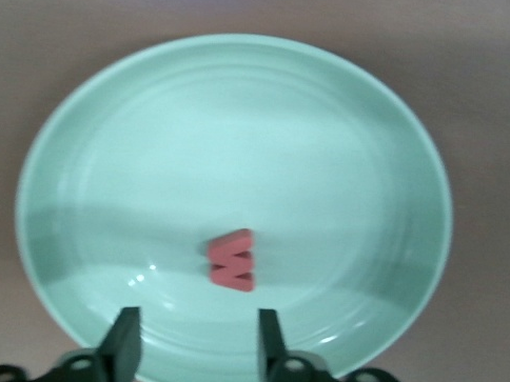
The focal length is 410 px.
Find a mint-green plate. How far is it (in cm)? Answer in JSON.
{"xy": [200, 139], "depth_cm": 18.7}
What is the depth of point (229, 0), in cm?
16.8
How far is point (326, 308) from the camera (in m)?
0.23
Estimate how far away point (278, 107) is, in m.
0.18
